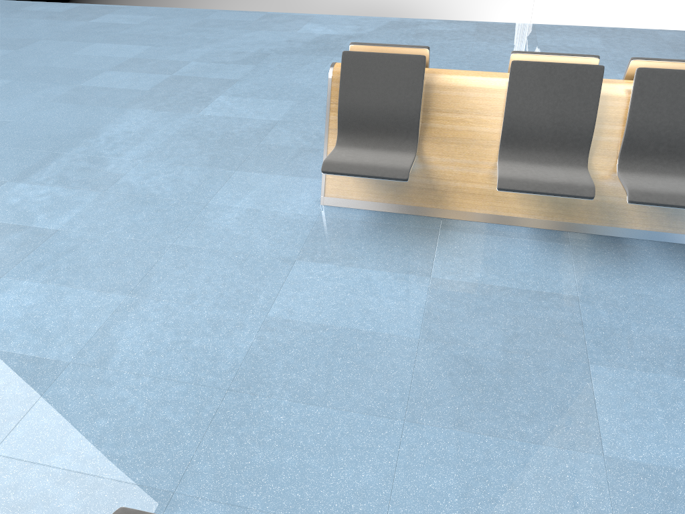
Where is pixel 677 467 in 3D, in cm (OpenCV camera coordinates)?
(121, 76, 214)

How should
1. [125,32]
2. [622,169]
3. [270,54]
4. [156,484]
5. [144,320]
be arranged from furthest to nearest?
1. [125,32]
2. [270,54]
3. [622,169]
4. [144,320]
5. [156,484]

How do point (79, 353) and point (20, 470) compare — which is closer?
point (20, 470)

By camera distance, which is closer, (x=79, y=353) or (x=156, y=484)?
(x=156, y=484)

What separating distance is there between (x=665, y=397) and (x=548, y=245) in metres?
1.16

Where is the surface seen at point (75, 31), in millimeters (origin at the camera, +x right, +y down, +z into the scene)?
(-3430, -2889, 7613)

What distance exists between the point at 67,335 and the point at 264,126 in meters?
2.66

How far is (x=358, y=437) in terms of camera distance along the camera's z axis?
7.42ft

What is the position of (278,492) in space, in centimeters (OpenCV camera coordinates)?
(-22, 82, 206)

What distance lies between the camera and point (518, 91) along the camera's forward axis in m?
3.31

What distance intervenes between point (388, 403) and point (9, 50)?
6.73 metres

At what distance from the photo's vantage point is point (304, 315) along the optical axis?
9.40 feet

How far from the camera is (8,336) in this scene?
275 cm

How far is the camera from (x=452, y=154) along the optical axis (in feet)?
11.6

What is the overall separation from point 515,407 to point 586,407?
0.93 ft

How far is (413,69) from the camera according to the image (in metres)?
3.41

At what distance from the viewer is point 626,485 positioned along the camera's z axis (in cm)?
208

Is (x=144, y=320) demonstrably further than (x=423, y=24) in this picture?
No

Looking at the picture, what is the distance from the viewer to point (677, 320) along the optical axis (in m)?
2.82

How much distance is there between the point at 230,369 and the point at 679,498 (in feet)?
5.77

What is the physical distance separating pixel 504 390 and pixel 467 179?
1.49m

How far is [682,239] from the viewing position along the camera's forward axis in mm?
3366

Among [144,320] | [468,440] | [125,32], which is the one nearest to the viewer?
[468,440]
